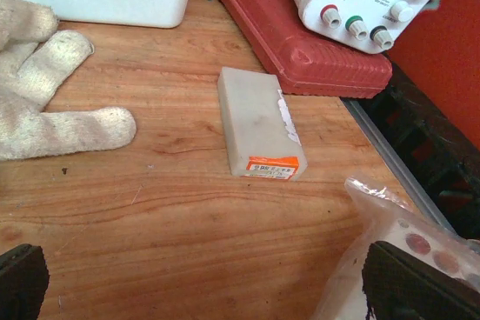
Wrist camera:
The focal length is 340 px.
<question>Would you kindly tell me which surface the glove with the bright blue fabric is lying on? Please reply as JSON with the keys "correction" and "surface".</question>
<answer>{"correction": "The glove is off-white, not bright blue.", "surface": "wood-grain tabletop"}</answer>
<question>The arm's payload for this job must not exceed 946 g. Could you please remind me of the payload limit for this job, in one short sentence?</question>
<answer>The payload limit is 946 g.</answer>
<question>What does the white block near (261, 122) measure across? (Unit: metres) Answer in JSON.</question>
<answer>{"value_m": 0.050}</answer>
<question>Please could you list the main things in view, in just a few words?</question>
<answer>Glove, pale box, red case, device with coloured knobs, clear plastic bag, white container</answer>
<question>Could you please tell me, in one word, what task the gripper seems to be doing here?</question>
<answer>Picking</answer>
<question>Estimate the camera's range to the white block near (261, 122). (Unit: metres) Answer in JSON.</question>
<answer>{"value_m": 0.237}</answer>
